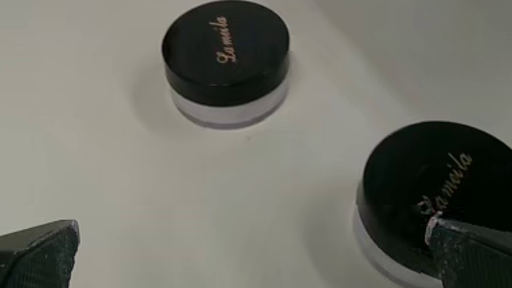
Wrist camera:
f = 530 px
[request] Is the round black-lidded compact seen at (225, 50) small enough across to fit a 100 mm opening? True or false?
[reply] True.
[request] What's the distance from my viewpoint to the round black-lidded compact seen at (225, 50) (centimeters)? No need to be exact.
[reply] 21
